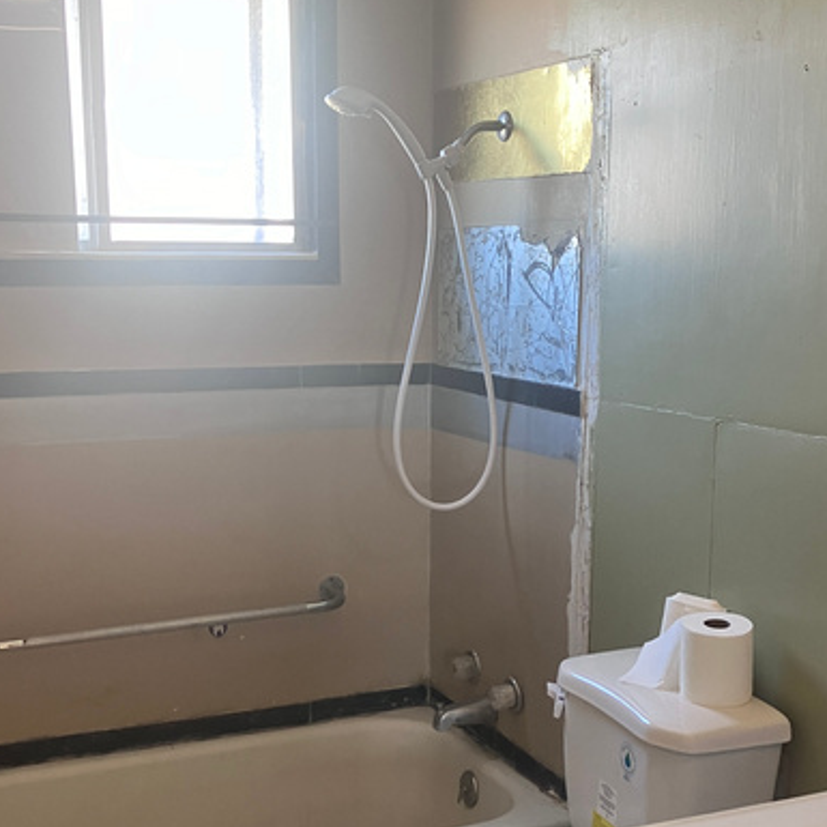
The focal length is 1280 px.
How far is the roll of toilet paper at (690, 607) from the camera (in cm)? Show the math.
Edge pixels: (660, 626), (723, 606)
True size ≈ 10.3 cm
Size in the image = √((723 - 660)² + (626 - 606)²) = 66 px
Depth = focal length × true size / size in the image = 1280 × 10.3 / 66 = 199.8 cm
